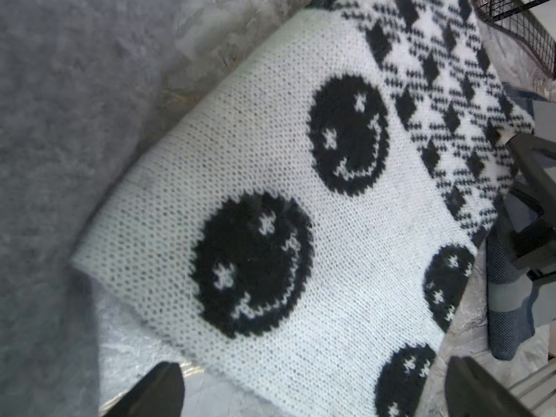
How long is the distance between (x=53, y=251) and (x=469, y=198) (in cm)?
25.4

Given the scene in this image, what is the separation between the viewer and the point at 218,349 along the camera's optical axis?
0.449 ft

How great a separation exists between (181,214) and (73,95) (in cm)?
5.2

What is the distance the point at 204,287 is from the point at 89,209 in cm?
5.0

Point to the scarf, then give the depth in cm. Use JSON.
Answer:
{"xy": [286, 193], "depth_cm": 15.7}

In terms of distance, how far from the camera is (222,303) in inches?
5.45

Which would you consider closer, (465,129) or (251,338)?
(251,338)

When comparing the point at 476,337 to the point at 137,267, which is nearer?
the point at 137,267

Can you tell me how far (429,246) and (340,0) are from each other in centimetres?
16.0

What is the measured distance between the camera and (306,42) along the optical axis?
16.1cm

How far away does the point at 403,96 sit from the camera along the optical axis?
0.195m

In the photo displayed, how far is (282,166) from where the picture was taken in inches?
6.10

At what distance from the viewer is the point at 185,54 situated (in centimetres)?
17.2

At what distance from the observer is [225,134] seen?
0.143 metres

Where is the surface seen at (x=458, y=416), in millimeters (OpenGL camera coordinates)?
(50, -54, -86)

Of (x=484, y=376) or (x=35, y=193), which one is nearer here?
(x=484, y=376)

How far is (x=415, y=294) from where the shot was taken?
208 millimetres

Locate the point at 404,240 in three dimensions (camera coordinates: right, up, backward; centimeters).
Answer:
(8.4, -2.0, -20.4)
